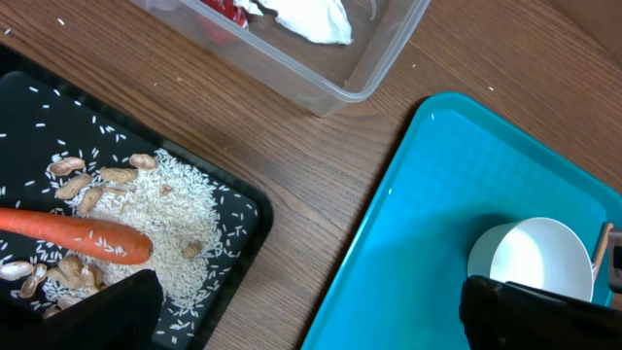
Q1. what's the side-to-side gap from the fingers to the carrot
Reply in plain English.
A1. The side-to-side move that centers the gripper on the carrot is 19.8 centimeters left.

Q2. Is the teal tray @ (476, 178) right of the gripper or left of it? Reply in plain English.
A2. The teal tray @ (476, 178) is positioned to the gripper's right.

Q3. Estimate the left/right move needed to align the gripper with the black tray @ (26, 150). Reply in plain English.
A3. With respect to the gripper tips, the lateral displacement of the black tray @ (26, 150) is 24.3 centimeters left.

Q4. What is the depth gap between the gripper fingertips and the teal tray @ (476, 178), along the approach direction only? Reply in plain English.
A4. The approach depth from the fingertips to the teal tray @ (476, 178) is about 24.4 centimeters.

